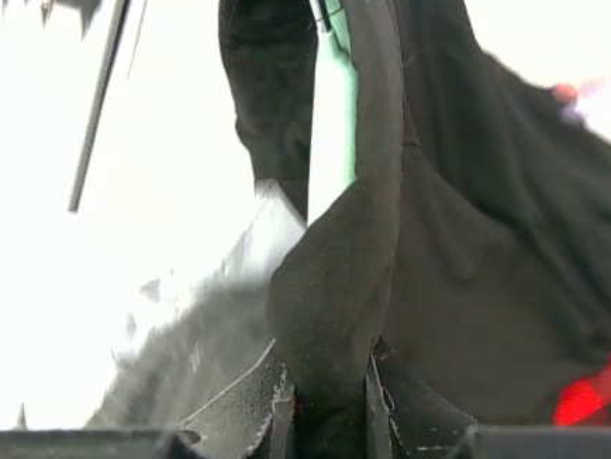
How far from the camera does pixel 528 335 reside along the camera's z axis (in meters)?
0.39

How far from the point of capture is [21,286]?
431 millimetres

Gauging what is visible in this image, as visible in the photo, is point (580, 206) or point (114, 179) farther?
point (114, 179)

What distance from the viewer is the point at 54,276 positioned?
434 millimetres

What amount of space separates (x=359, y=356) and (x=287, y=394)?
17 millimetres

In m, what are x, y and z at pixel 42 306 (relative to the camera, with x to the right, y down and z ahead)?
(-0.202, 0.059, 0.431)

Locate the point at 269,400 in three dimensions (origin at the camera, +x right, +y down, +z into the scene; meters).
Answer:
(-0.006, 0.028, 0.090)

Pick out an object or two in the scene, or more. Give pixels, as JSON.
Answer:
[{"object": "green hanger", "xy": [332, 116]}]

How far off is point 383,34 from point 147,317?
0.28 meters

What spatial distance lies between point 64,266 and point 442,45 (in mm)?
322

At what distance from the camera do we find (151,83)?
45.7 cm

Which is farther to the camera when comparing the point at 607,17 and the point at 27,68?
the point at 607,17

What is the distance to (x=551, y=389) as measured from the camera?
40.2 cm

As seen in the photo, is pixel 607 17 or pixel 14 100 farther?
pixel 607 17

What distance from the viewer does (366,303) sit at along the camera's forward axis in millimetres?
103

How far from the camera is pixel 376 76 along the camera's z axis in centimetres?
11.6

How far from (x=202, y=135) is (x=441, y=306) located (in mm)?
237

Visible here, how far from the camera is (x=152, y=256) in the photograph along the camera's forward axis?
44.4cm
